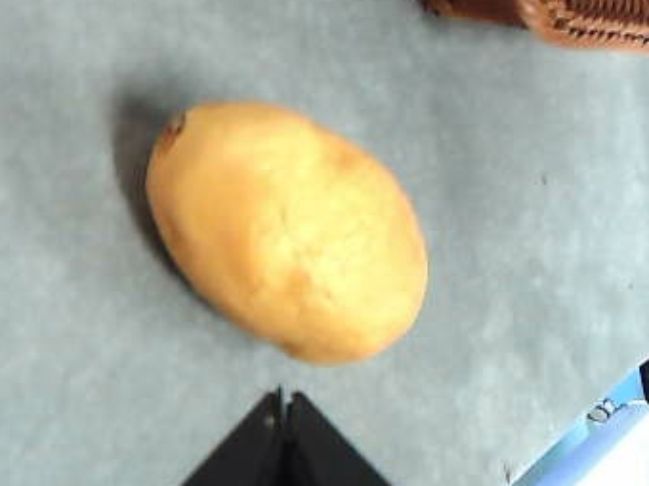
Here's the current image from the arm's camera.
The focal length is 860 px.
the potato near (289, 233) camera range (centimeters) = 22
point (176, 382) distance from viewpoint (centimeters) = 25
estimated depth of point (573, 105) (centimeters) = 52
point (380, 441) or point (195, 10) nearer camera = point (195, 10)
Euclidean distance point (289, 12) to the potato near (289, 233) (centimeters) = 12
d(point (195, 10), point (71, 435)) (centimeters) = 14
